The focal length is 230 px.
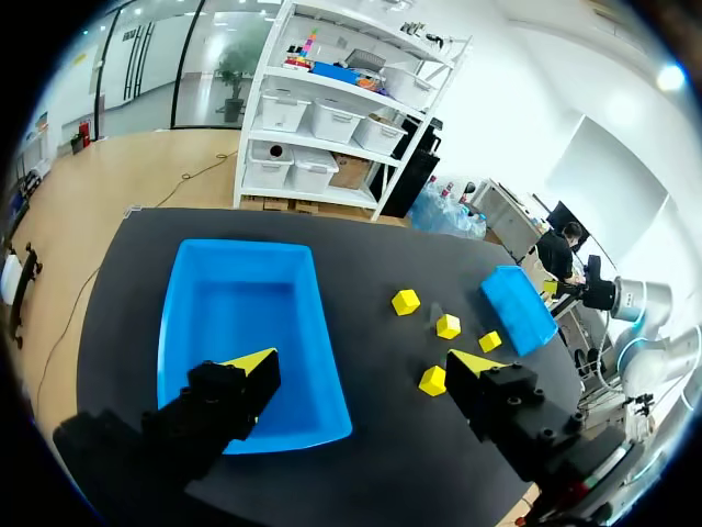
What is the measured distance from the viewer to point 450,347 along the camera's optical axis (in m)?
0.370

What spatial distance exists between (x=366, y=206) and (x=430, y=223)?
0.567m

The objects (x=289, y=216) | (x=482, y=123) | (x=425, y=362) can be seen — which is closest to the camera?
(x=425, y=362)

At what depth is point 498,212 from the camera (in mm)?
2588

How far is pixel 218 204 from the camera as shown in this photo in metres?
1.314

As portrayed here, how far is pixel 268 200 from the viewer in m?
1.492

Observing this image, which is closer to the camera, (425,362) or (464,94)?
(425,362)

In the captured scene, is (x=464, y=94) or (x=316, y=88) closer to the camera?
(x=316, y=88)

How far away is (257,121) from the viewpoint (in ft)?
3.671

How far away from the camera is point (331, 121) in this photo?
1197 millimetres

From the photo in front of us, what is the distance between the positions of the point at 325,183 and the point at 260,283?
137.6 cm

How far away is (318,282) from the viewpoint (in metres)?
0.352

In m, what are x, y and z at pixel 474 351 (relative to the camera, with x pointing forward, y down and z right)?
(0.383, 0.159, 0.215)

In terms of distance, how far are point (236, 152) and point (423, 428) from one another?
244.7 cm

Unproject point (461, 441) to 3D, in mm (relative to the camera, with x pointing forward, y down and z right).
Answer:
(250, 260, 149)

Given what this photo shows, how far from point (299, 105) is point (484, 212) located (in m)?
2.639

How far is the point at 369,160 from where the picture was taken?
1.621m

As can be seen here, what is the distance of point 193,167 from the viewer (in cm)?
143.7

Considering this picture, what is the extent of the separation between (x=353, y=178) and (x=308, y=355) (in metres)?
1.658

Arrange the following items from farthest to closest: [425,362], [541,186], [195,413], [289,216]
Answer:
[541,186], [289,216], [425,362], [195,413]

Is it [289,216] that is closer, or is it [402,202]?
[289,216]

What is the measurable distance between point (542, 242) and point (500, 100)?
153.6 centimetres

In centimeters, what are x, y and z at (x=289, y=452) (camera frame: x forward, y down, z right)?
(17.9, 19.7, -7.8)
